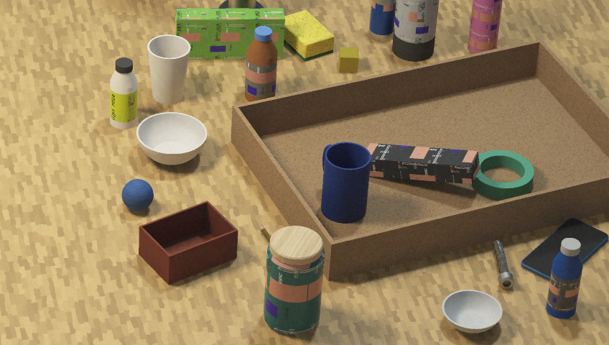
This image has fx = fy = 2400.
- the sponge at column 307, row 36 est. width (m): 0.07
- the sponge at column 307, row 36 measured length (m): 0.10
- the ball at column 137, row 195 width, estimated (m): 0.05
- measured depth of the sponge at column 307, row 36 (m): 4.32
